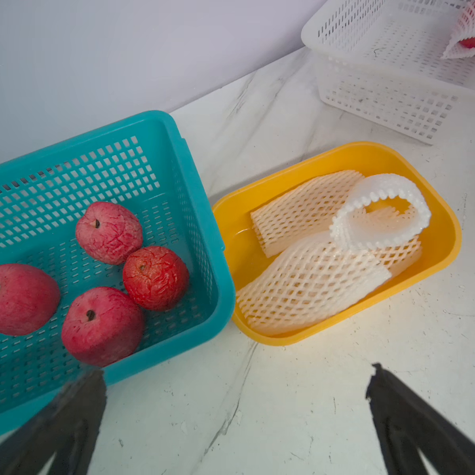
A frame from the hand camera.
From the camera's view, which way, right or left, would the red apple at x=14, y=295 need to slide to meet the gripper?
Right.
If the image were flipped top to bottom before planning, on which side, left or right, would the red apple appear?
Left.
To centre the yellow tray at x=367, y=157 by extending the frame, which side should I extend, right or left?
Right.
